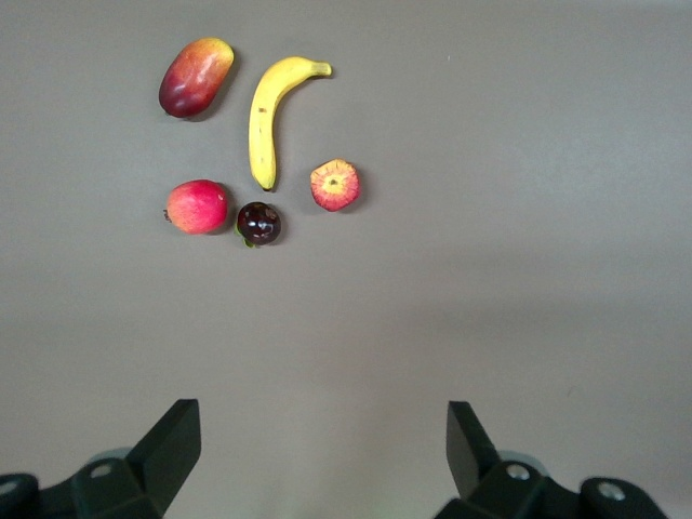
Looking through the camera, the spot at pixel (201, 210) is about 21.9in away.
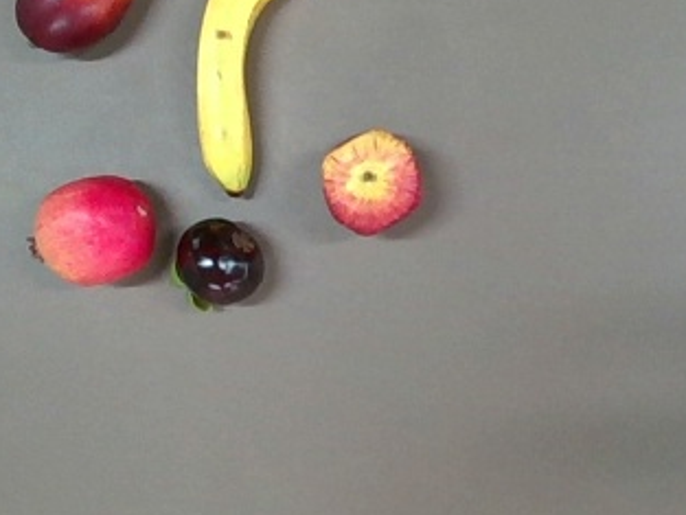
Looking through the camera, the spot at pixel (612, 20) is about 23.6in away.
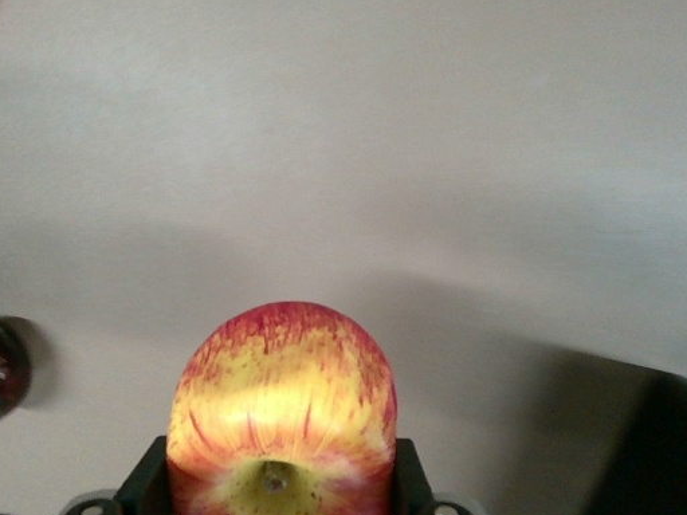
Looking through the camera, the spot at pixel (27, 460) is about 12.8in away.
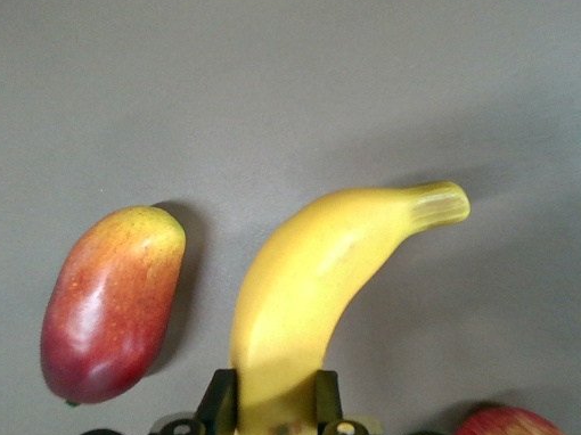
Looking through the camera, the spot at pixel (172, 428) is about 4.6in away.
